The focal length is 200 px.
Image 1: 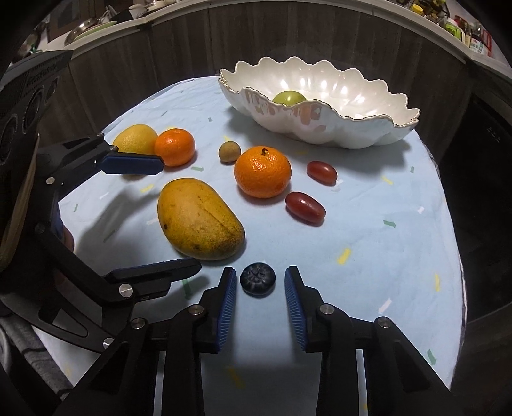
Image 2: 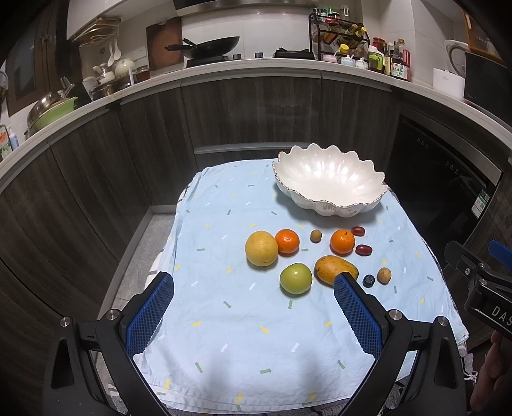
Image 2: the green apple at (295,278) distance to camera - 26.3 cm
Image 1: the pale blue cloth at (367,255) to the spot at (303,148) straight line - 13.7 cm
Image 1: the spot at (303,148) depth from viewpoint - 20.9 cm
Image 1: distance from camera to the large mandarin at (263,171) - 14.5 cm
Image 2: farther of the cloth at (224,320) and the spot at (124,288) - the spot at (124,288)
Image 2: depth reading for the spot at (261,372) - 19.8 cm
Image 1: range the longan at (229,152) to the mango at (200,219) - 9.4 cm
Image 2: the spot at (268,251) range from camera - 30.0 cm
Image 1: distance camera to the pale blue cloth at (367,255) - 13.2 cm
